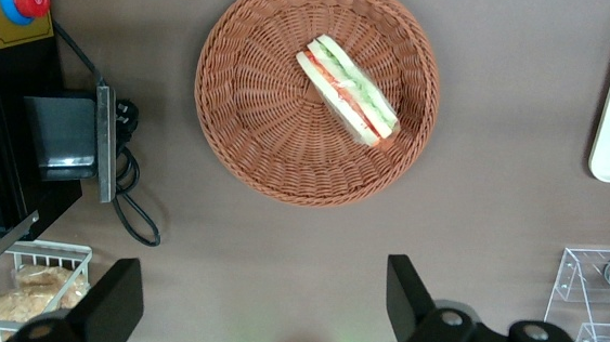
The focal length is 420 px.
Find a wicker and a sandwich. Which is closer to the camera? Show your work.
Wicker: pixel (271, 131), depth ≈ 56.4 cm
Sandwich: pixel (348, 91), depth ≈ 46.3 cm
Compare the depths: 46.3 < 56.4
Closer: sandwich
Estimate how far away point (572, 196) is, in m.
0.61
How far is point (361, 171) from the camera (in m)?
0.56
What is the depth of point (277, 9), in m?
0.51
